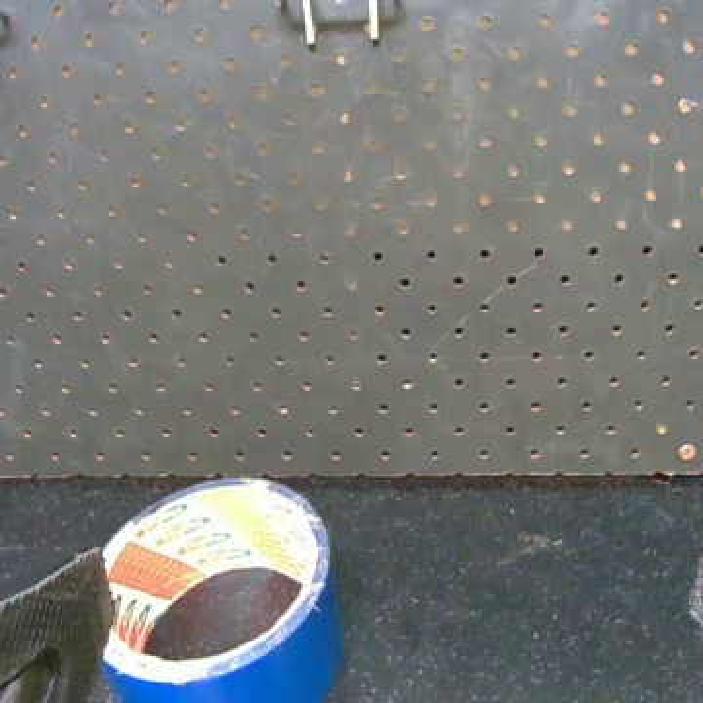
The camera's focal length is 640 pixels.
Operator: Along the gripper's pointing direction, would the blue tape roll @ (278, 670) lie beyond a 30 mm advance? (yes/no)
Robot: Yes
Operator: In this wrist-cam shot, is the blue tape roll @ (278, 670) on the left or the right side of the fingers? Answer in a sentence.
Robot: To line up with the blue tape roll @ (278, 670), the gripper must shift left.
